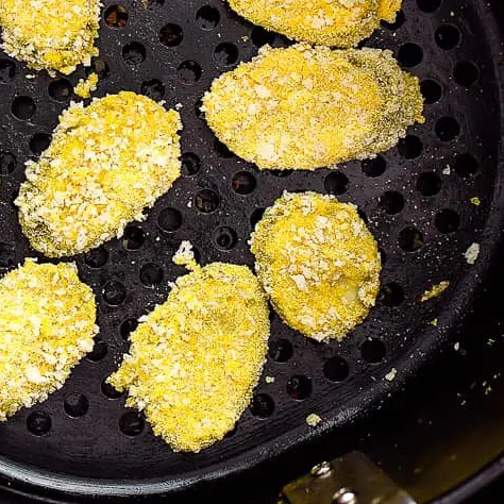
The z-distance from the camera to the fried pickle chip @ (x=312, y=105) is 418 millimeters.
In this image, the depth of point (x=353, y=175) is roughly 425 millimeters.
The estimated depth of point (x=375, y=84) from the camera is 419 millimeters.
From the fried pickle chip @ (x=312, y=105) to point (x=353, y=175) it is 24 millimeters.
